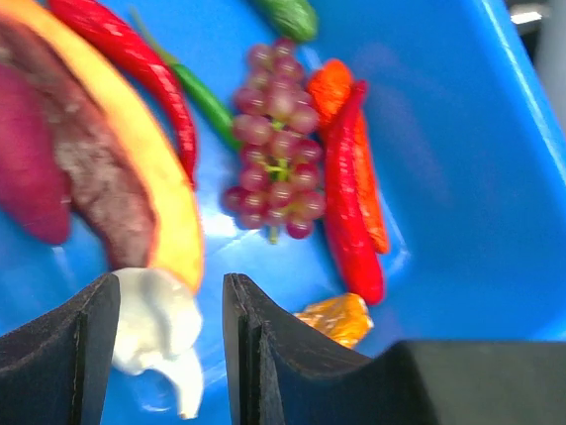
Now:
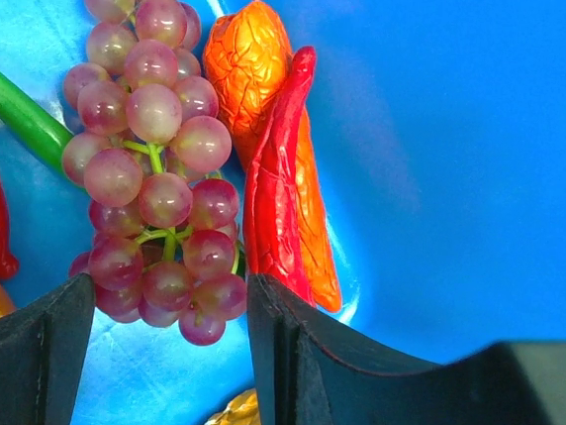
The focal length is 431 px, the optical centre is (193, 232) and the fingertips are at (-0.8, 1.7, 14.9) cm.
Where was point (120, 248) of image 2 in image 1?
[256, 168]
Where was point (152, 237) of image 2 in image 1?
[273, 169]
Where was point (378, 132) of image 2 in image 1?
[414, 141]
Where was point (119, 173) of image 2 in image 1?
[260, 128]
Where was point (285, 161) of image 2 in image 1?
[348, 137]
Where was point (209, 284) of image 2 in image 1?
[303, 193]
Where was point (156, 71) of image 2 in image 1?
[282, 86]
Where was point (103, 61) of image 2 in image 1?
[256, 85]
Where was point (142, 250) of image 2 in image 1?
[269, 172]
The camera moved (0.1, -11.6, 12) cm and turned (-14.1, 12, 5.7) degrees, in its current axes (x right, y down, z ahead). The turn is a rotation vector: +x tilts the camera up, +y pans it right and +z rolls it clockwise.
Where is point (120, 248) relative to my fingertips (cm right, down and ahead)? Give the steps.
Match in image 1: (256, 168)
Lens distortion: small
With the camera's turn undone = (256, 168) rotated by (14.1, -12, -5.7) degrees = (154, 52)
Shift in y = 52 − 248 = -196 px
Pixels from centre = 52 − 232 = -180 px
Depth = (focal length × move down − pixels from centre × move ahead) ÷ shift = (431 × (-11.6) − (-180) × 12) ÷ (-196) = (-4999.6 − (-2160)) ÷ (-196) = -2839.6 ÷ (-196) = 14.5 cm
Right of the camera = (x − centre x) × depth ÷ focal length = (120 − 193) × 14.5 ÷ 431 = -2.5 cm
Down from the camera = (y − centre y) × depth ÷ focal length = (248 − 232) × 14.5 ÷ 431 = 0.5 cm
Offset = (right, down, depth) − fingertips = (-2.5, 0.5, 14.5) − (-0.8, 1.7, 14.9) = (-1.7, -1.2, -0.4) cm
Between the fingers? maybe
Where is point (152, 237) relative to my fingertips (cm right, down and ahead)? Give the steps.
Match in image 1: (273, 169)
Lens distortion: small
With the camera's turn undone = (273, 169) rotated by (14.1, -12, -5.7) degrees = (171, 52)
Shift in y = 52 − 237 = -185 px
Pixels from centre = 52 − 232 = -180 px
Depth = (focal length × move down − pixels from centre × move ahead) ÷ shift = (431 × (-11.6) − (-180) × 12) ÷ (-185) = (-4999.6 − (-2160)) ÷ (-185) = -2839.6 ÷ (-185) = 15.3 cm
Right of the camera = (x − centre x) × depth ÷ focal length = (152 − 193) × 15.3 ÷ 431 = -1.5 cm
Down from the camera = (y − centre y) × depth ÷ focal length = (237 − 232) × 15.3 ÷ 431 = 0.2 cm
Offset = (right, down, depth) − fingertips = (-1.5, 0.2, 15.3) − (-0.8, 1.7, 14.9) = (-0.7, -1.5, 0.4) cm
Between the fingers? maybe
